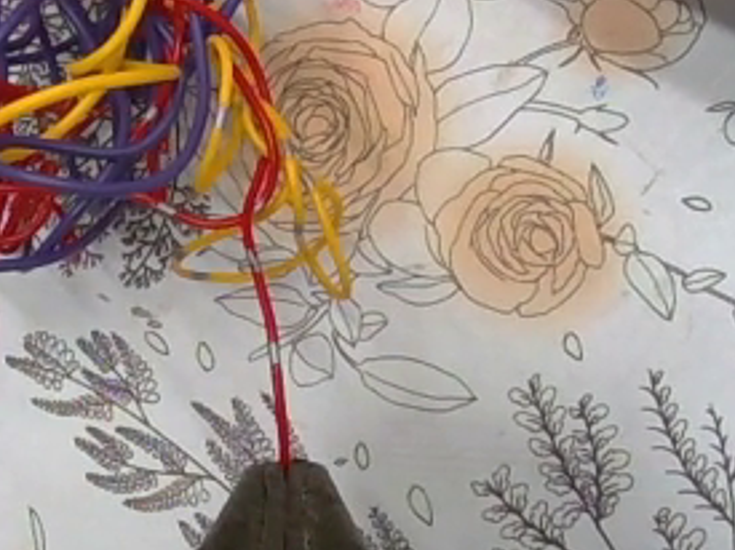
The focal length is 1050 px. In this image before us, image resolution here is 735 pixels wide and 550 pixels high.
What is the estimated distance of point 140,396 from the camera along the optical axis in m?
0.194

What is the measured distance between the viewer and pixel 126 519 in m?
0.192

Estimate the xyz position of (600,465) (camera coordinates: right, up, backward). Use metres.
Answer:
(0.038, -0.031, -0.171)

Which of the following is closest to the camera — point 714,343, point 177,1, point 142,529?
point 177,1

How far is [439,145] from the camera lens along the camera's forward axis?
0.185m

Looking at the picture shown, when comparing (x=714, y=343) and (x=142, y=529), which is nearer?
(x=714, y=343)

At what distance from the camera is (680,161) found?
0.570 feet

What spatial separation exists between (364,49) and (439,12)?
14mm

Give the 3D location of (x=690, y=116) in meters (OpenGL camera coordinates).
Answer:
(0.052, 0.025, -0.174)

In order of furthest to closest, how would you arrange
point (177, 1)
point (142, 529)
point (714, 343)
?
point (142, 529), point (714, 343), point (177, 1)

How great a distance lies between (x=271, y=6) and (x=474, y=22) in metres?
0.038

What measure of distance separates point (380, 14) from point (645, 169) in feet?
0.177

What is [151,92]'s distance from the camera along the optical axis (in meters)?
0.156

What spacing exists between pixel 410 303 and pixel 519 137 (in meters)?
0.033

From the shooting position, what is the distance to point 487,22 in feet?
0.608

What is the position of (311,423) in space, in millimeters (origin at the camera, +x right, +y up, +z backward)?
(-10, -26, -185)

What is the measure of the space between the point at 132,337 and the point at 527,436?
76 mm

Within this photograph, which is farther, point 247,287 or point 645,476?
point 247,287

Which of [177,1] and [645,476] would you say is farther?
[645,476]

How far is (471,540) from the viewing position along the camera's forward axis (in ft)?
0.574

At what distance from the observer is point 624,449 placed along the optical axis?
0.171 meters

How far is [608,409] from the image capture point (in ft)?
0.564

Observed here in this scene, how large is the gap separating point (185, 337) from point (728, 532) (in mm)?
99
